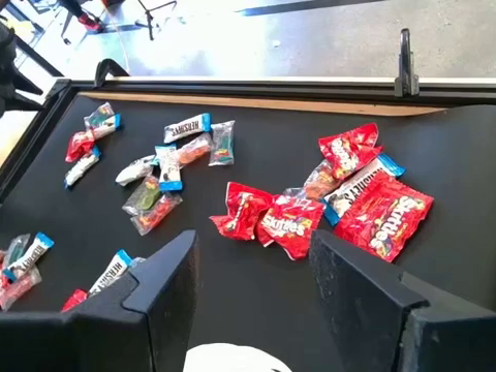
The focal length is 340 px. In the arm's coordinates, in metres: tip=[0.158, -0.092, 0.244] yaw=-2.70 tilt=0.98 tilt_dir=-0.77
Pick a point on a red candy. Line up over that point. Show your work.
Red candy: at (378, 223)
Going straight down, the gripper lands at: (368, 332)
Offset right in the image ≈ 0.031 m
Offset up in the image ≈ 0.095 m
Image right, in the arm's axes = (cos(yaw), sin(yaw)) = (cos(-2.70), sin(-2.70)) = (-0.904, -0.427)
Image up, in the arm's axes = (-sin(yaw), cos(yaw)) = (0.427, -0.904)
Move = offset right × image right + offset up × image up = 0.031 × (-0.904, -0.427) + 0.095 × (0.427, -0.904) = (0.013, -0.099) m
New position = tip + move = (0.158, -0.092) + (0.013, -0.099) = (0.171, -0.191) m
Distance to move = √(0.013² + (-0.099)²) = 0.100 m
Lined up already (within 0.02 m)? 0.100 ≥ 0.02, so no
